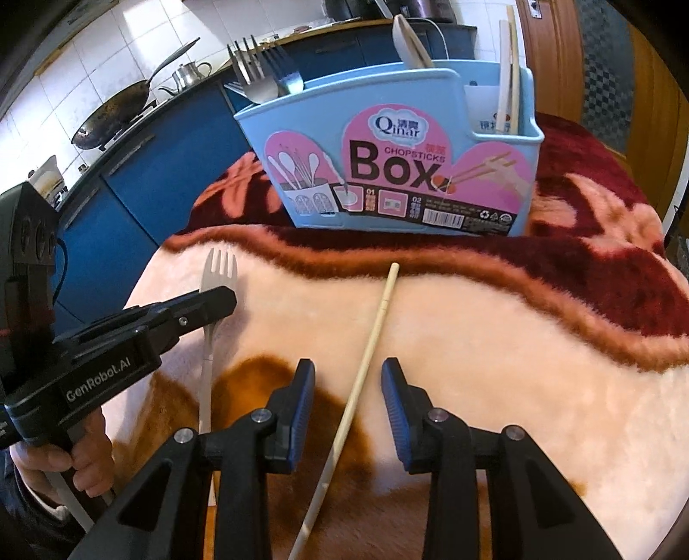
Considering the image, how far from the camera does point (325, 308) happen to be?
155 mm

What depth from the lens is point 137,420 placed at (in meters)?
0.148

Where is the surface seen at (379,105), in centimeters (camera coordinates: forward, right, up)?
(10.6, 1.7, 9.7)

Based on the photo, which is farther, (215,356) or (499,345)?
(215,356)

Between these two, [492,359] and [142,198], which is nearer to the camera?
[492,359]

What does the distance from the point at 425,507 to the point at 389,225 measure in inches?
6.54

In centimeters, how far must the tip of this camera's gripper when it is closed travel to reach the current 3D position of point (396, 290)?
5.3

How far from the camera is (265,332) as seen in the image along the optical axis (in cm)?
15.8

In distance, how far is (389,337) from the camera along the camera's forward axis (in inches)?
5.24

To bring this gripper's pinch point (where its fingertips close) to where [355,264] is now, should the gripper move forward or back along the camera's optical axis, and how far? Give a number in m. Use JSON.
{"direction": "forward", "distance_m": 0.039}

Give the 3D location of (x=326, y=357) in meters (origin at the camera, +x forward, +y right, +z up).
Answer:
(0.137, -0.010, -0.031)

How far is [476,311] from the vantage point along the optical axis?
0.415 feet

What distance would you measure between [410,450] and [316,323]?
0.095 meters

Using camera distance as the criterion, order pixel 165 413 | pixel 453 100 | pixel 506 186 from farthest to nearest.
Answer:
pixel 165 413 > pixel 506 186 > pixel 453 100

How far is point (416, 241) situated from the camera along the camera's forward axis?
0.549 feet

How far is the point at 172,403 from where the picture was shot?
0.486 feet

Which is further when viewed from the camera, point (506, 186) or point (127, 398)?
point (127, 398)

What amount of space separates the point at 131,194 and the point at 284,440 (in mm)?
742

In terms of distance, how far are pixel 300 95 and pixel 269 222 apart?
0.145m

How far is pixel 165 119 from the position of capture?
0.422 meters

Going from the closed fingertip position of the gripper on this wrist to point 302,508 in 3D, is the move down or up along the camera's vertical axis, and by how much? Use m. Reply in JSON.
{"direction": "down", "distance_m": 0.061}

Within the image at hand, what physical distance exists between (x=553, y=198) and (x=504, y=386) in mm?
170

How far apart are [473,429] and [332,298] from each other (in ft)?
0.354

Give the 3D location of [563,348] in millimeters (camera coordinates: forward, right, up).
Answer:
(99, 111, -25)

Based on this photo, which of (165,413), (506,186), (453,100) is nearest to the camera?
(453,100)

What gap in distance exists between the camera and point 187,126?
1.550 feet

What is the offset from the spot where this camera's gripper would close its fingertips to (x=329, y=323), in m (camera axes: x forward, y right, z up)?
(0.019, -0.010, 0.023)
